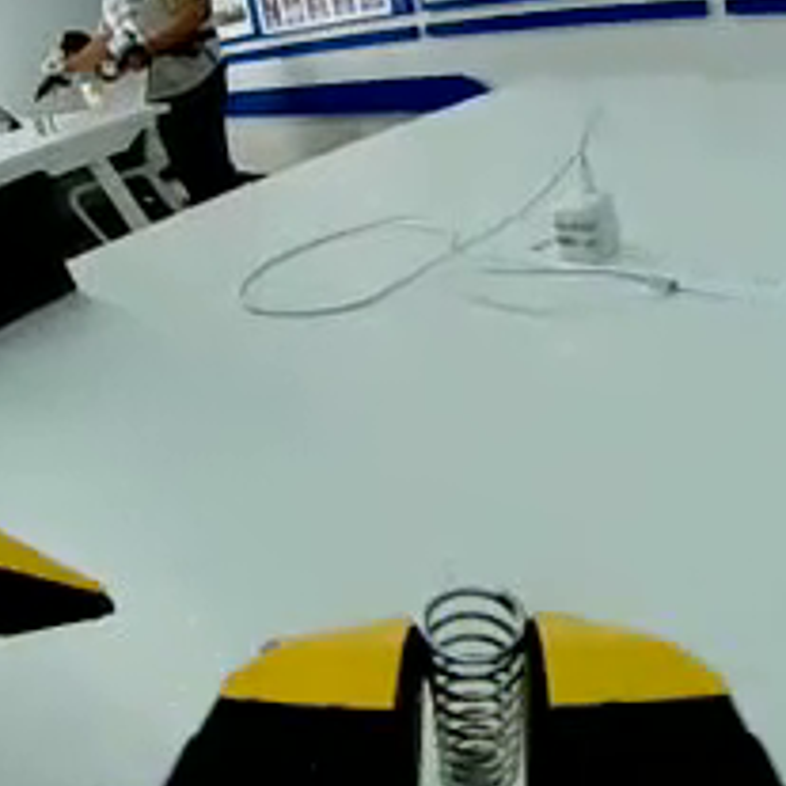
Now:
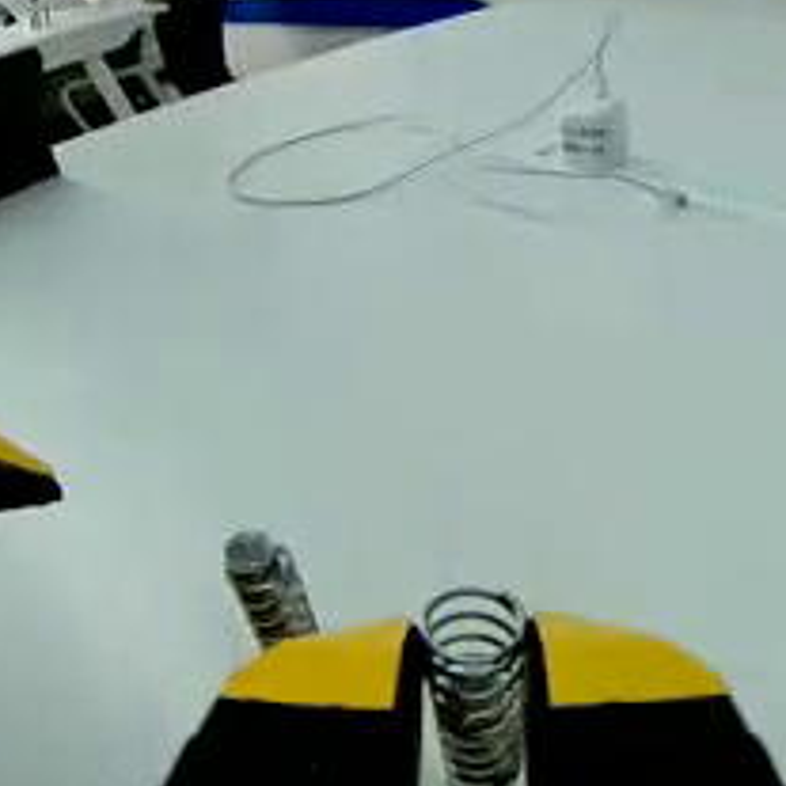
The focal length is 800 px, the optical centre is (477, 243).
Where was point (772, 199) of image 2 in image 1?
[759, 275]
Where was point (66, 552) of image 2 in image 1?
[113, 658]
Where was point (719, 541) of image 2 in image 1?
[710, 614]
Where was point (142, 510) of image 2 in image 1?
[181, 617]
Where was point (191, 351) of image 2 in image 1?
[216, 465]
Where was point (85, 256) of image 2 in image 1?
[108, 374]
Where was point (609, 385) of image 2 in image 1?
[606, 475]
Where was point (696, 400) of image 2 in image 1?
[688, 483]
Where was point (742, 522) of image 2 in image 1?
[731, 595]
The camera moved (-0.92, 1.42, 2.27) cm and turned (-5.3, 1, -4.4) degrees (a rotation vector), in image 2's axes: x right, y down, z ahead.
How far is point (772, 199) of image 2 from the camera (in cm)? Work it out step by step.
Match in image 1: (759, 275)
Lens distortion: too large to triangulate
Depth ≈ 43.1 cm
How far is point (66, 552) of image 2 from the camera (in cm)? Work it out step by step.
Match in image 1: (113, 658)
Lens distortion: too large to triangulate
Depth ≈ 22.8 cm
